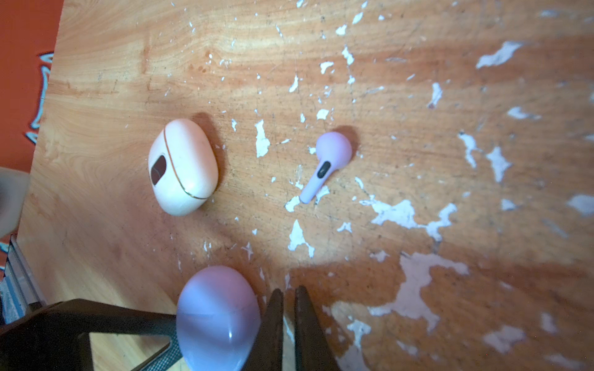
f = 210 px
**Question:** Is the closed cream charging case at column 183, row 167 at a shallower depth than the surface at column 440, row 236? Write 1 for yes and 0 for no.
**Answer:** 0

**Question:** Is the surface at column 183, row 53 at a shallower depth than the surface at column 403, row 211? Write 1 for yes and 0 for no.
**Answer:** 0

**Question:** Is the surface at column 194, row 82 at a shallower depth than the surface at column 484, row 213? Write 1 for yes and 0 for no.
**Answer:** 0

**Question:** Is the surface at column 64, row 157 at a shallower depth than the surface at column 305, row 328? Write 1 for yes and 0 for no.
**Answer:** 0

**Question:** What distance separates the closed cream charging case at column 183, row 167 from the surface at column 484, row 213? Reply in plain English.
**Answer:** Looks like 13.4 cm.

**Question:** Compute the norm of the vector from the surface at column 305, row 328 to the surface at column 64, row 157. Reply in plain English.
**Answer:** Estimated: 38.6 cm.

